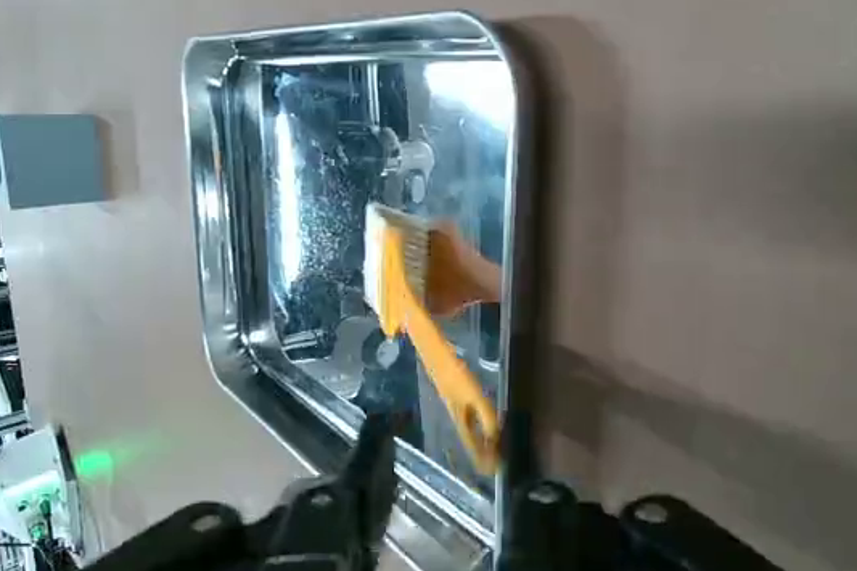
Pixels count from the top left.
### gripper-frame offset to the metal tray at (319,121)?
left: 70 millimetres / up: 84 millimetres / forward: 149 millimetres

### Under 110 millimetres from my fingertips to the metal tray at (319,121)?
no

